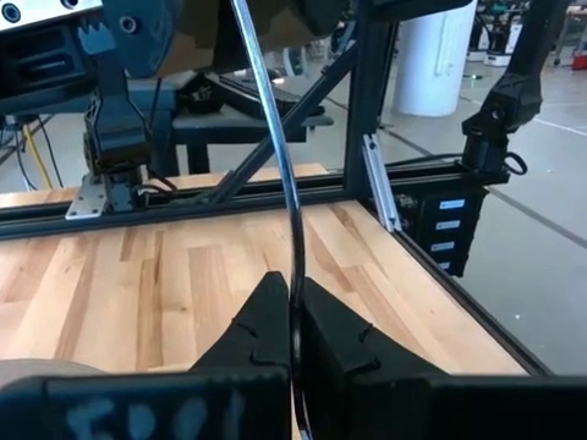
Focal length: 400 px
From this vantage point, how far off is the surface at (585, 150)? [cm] 303.9 centimetres.
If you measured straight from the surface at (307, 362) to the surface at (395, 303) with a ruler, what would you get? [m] 0.349 metres.
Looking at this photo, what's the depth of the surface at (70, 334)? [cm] 35.8 centimetres.
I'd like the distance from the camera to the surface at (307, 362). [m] 0.085 metres.
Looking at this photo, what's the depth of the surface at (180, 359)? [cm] 33.6 centimetres.
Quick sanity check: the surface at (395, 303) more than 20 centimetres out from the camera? Yes.
